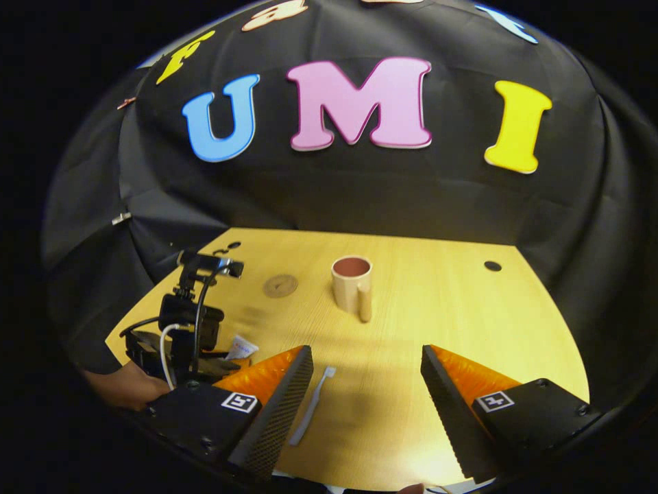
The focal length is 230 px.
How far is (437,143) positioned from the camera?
0.435 m

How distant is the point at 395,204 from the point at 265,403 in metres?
0.602

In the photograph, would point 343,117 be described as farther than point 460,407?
Yes

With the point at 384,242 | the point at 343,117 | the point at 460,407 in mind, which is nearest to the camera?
the point at 460,407

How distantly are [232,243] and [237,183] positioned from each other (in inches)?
10.02

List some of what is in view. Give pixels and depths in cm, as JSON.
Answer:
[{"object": "cup", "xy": [351, 280], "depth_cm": 37.3}, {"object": "toothbrush", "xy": [311, 406], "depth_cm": 23.8}]

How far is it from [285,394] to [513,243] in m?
0.761

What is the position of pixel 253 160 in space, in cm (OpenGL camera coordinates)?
(-23.8, 29.4, -59.4)

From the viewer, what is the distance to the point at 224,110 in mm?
483

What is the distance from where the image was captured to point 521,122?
0.299 metres

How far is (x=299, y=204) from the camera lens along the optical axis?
2.229 feet

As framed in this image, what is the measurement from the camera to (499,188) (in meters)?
0.446

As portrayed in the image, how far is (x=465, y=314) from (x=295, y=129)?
63.7 centimetres

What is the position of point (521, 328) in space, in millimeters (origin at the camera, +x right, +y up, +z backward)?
(362, -182, -274)

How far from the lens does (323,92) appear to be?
1.376 feet

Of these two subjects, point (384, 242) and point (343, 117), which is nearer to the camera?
point (343, 117)

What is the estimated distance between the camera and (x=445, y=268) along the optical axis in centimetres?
49.7

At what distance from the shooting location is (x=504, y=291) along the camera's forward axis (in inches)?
14.92
